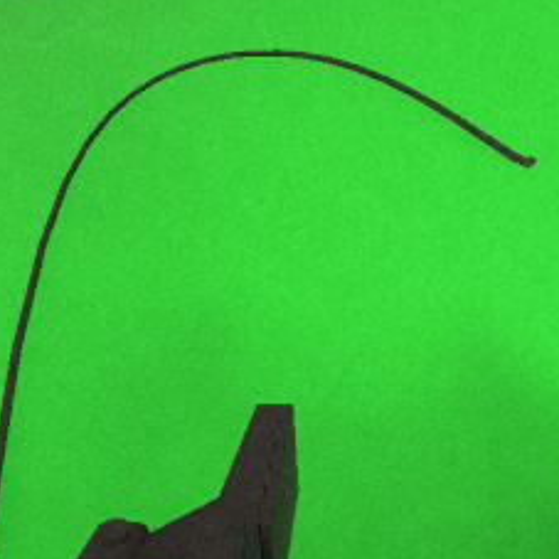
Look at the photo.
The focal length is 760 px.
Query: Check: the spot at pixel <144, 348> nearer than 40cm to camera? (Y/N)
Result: Y
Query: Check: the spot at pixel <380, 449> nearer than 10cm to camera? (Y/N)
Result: N
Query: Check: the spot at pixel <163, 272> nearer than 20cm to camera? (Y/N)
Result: N
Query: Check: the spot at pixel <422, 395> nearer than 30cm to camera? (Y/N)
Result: Y
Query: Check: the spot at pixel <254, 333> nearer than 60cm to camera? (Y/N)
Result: Y
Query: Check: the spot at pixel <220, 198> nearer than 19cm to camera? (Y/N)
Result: N
